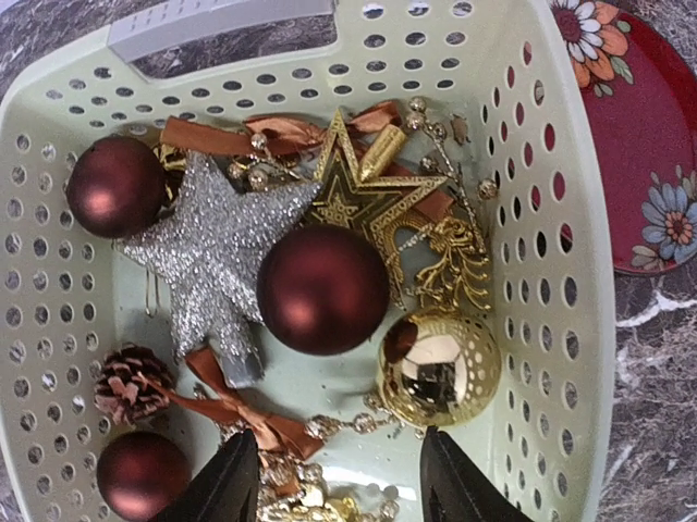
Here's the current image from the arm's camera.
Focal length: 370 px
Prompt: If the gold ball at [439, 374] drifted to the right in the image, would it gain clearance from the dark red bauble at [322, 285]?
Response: yes

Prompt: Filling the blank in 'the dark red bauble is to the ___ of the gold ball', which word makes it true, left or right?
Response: left

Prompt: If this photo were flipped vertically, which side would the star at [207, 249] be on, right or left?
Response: left

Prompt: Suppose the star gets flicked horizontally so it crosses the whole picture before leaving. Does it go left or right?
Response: right

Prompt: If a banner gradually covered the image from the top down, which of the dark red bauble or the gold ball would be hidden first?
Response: the dark red bauble

